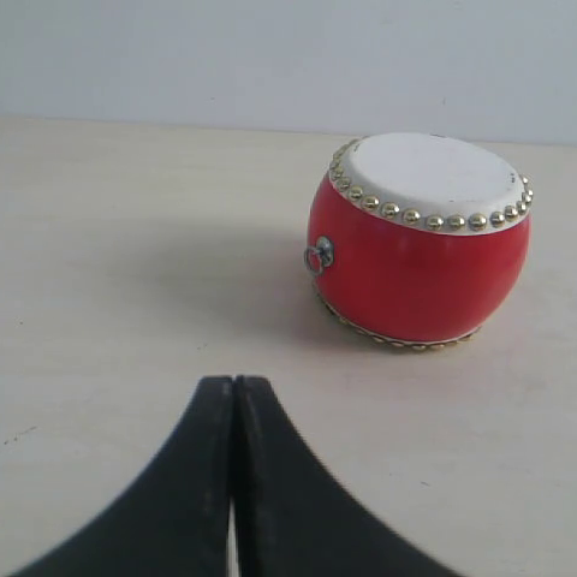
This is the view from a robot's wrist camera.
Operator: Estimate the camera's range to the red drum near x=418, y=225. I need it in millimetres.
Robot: 332 millimetres from the camera.
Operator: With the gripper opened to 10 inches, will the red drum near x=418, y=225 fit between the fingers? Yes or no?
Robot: yes
